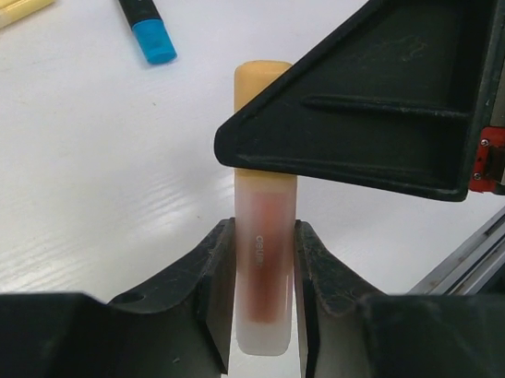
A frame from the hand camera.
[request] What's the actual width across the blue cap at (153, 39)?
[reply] 2.5 cm
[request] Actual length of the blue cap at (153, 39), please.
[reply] I'd put the blue cap at (153, 39) at 3.6 cm.
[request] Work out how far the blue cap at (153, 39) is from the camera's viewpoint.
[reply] Depth: 29.3 cm.
